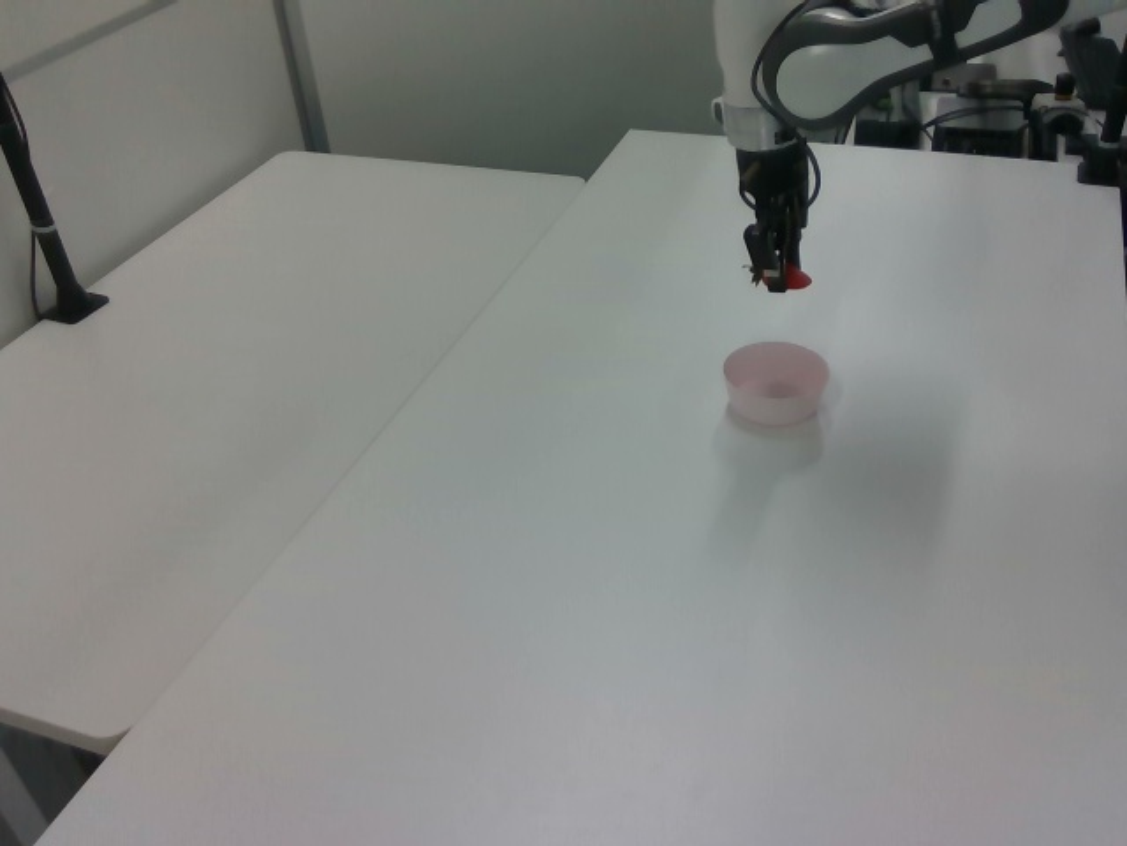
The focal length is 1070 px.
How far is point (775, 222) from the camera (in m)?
1.168
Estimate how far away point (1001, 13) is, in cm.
88.0
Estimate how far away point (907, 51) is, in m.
0.918
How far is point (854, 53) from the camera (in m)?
0.932
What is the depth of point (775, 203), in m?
1.159
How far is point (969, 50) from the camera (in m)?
0.905
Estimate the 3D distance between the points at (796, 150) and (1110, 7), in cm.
32.0
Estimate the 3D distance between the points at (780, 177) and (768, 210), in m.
0.039
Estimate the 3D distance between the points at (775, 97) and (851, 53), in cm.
7.9
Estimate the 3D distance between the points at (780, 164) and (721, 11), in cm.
16.9
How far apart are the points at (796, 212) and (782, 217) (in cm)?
3.7
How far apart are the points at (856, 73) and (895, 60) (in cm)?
3.3
